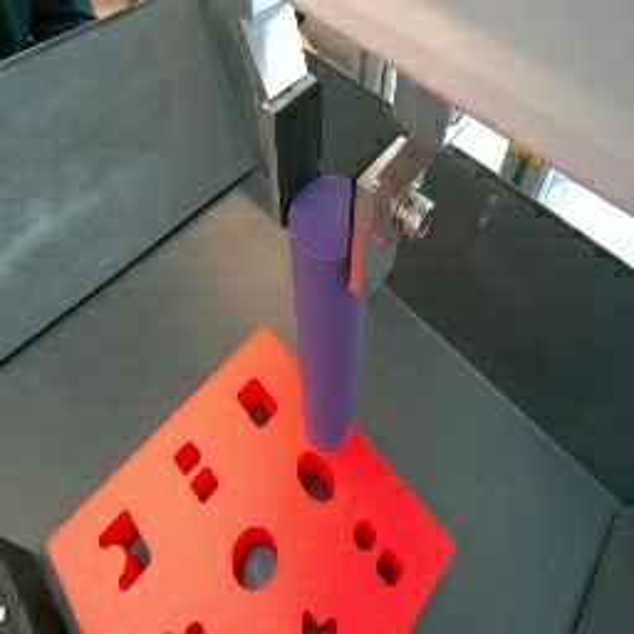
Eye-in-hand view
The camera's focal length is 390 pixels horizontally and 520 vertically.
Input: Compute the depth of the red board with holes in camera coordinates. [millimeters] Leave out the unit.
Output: 311
